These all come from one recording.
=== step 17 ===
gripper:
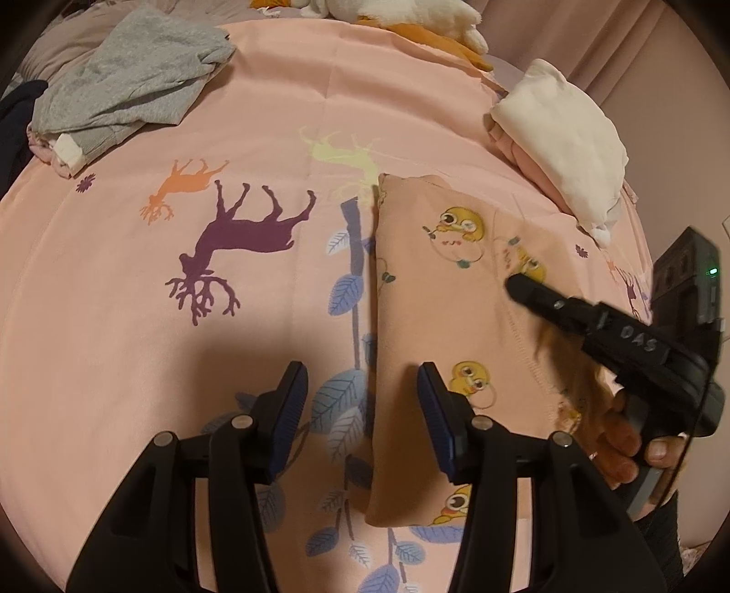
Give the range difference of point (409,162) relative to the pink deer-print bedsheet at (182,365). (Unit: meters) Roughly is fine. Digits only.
0.14

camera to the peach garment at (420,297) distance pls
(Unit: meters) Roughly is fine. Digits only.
0.15

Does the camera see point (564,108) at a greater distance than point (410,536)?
Yes

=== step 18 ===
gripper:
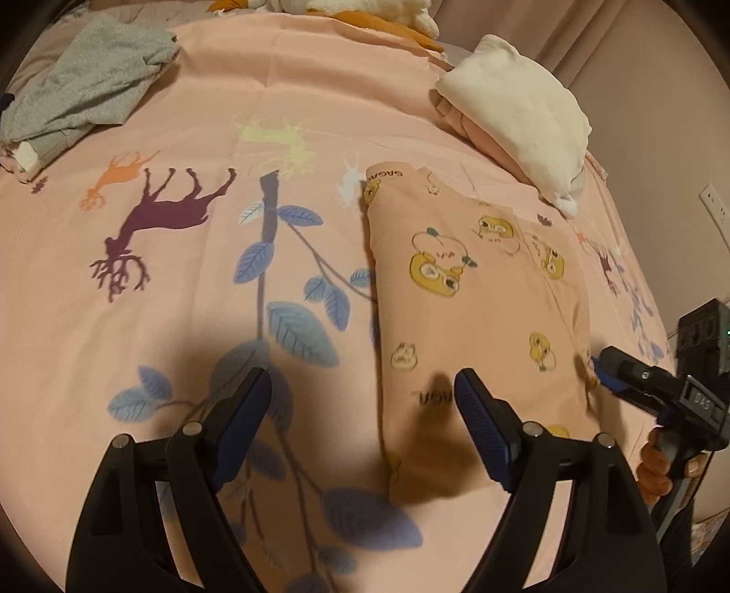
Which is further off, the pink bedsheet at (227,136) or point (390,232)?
pink bedsheet at (227,136)

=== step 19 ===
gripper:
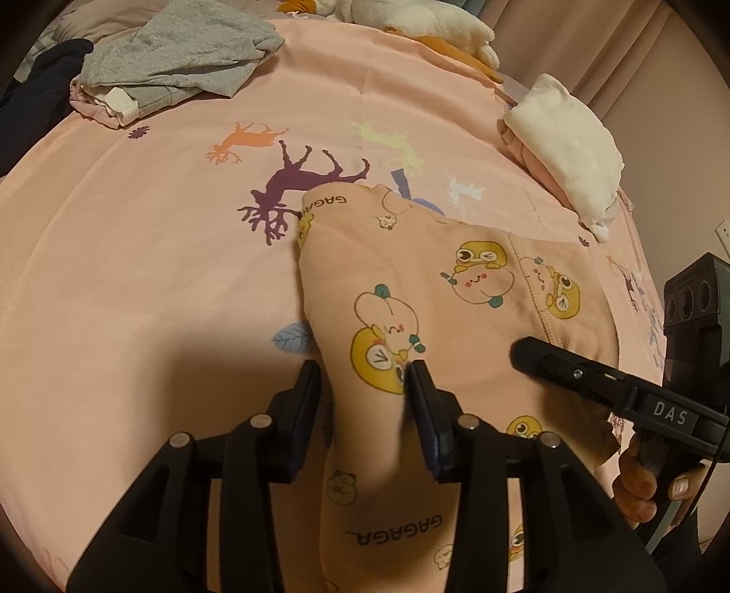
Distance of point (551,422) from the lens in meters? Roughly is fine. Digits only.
0.11

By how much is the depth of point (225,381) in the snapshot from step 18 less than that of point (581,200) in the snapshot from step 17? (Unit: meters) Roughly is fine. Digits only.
0.20

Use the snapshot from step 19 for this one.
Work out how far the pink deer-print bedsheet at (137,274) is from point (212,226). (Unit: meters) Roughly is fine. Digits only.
0.06

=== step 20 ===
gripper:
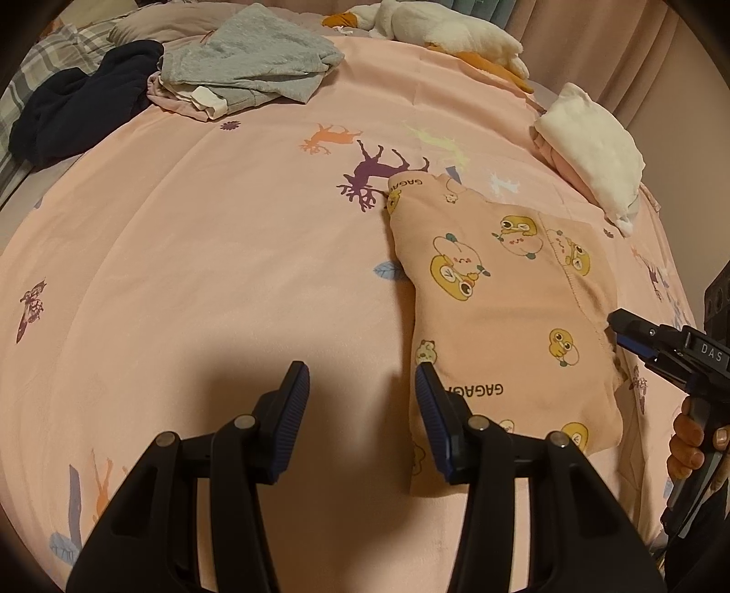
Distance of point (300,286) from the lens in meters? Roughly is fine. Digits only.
0.17

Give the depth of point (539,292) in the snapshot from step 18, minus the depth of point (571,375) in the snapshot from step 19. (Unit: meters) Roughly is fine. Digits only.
0.07

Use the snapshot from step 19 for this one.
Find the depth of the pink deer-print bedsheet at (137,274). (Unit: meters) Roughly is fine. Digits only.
0.12

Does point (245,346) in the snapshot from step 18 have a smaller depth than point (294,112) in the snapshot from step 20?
Yes

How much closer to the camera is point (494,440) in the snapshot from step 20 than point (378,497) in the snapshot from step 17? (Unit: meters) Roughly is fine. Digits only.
0.04

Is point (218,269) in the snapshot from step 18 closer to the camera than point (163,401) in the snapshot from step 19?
No

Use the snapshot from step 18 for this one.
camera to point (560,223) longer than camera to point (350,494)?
Yes

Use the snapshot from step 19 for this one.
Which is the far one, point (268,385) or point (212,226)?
point (212,226)

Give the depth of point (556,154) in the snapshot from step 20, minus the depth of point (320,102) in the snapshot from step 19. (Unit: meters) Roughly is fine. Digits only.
0.10

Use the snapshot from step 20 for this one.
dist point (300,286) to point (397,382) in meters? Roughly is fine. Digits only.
0.08

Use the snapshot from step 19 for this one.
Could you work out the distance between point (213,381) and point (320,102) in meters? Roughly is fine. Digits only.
0.33

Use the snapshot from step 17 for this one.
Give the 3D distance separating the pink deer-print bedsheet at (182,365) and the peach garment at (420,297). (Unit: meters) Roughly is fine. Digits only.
0.14

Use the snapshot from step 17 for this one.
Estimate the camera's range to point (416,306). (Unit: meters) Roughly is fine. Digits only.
0.15

